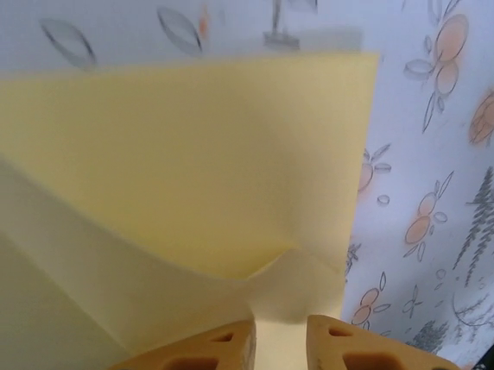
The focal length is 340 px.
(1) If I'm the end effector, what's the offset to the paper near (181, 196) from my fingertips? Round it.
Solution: About 1 inch to the left, 2 inches up and 0 inches back.
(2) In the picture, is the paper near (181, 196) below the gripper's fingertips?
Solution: No.
